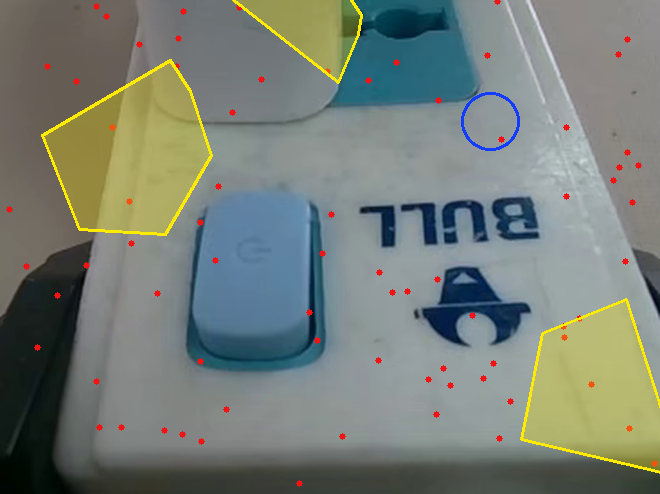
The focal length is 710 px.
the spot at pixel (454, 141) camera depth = 82 mm.
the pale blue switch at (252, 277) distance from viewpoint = 67 mm.
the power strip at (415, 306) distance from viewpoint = 70 mm.
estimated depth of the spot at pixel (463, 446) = 62 mm.
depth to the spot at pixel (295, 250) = 69 mm.
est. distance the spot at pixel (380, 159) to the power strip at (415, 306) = 19 mm.
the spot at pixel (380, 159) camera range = 80 mm.
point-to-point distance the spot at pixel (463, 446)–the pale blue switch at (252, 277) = 24 mm.
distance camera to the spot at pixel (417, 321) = 69 mm.
